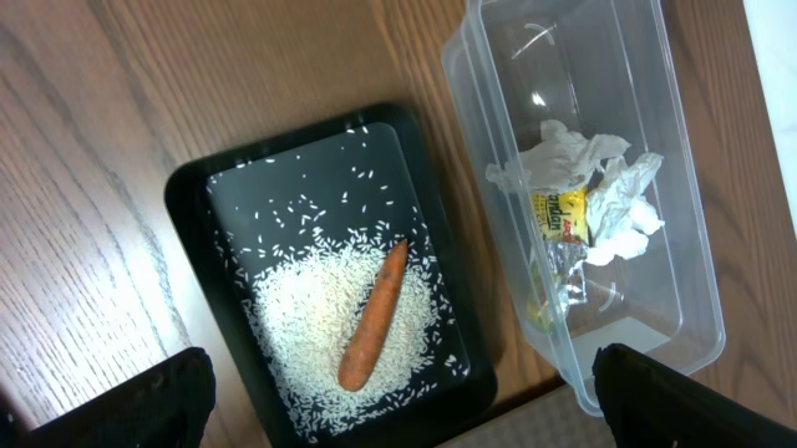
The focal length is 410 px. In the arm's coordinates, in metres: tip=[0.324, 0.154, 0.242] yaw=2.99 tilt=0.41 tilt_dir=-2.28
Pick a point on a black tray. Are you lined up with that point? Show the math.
Black tray: at (226, 186)
Spot straight below the gripper: (331, 231)
Gap right in the picture ≈ -0.082 m
Gap up in the picture ≈ 0.037 m
Picture right, in the arm's axes = (cos(yaw), sin(yaw)) = (cos(2.99), sin(2.99)) = (-0.989, 0.151)
Picture up, in the arm's axes = (-sin(yaw), cos(yaw)) = (-0.151, -0.989)
Move = gap right * picture right + gap up * picture up = -0.082 * (-0.989, 0.151) + 0.037 * (-0.151, -0.989) = (0.076, -0.049) m
Target = tip + move = (0.324, 0.154) + (0.076, -0.049) = (0.400, 0.105) m
Distance to move = sqrt(0.076^2 + (-0.049)^2) = 0.090 m
Lined up (within 0.02 m)? 0.090 >= 0.02, so no
